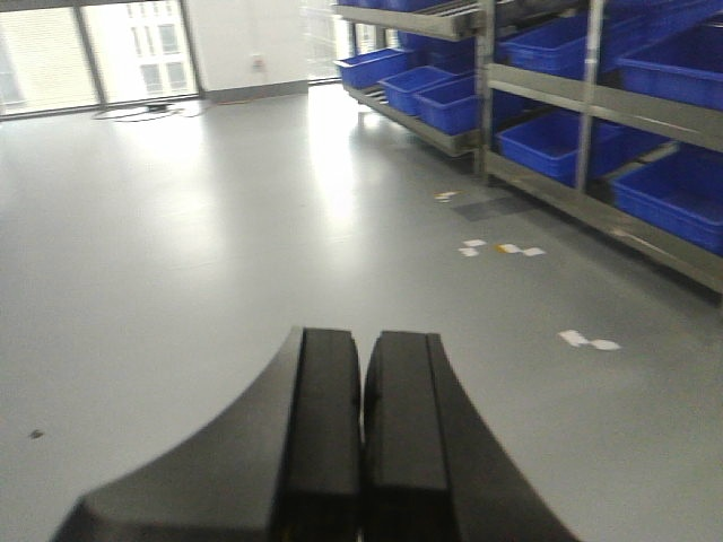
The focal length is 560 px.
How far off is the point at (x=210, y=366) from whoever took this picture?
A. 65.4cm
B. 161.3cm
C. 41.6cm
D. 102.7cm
B
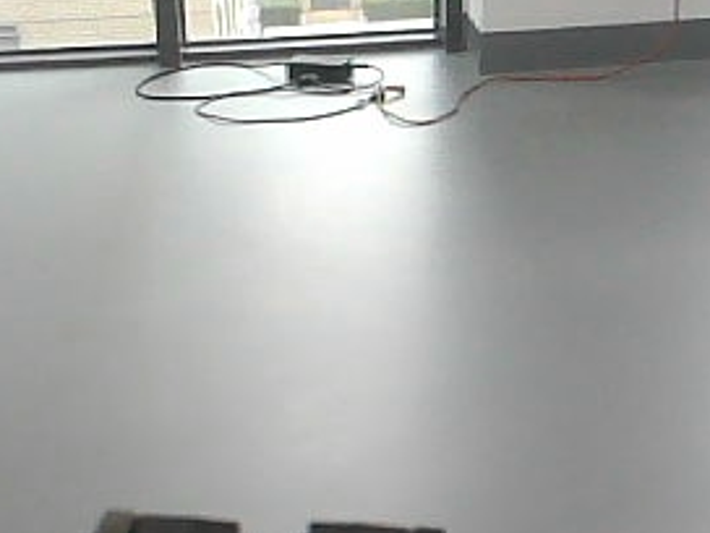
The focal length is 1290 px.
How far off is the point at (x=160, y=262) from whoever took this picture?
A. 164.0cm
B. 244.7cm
B
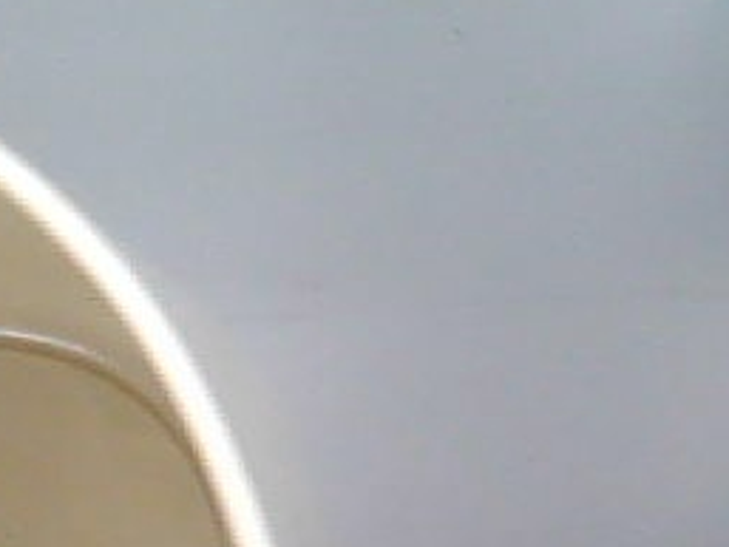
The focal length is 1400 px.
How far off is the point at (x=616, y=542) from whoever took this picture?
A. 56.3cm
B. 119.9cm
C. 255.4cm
B
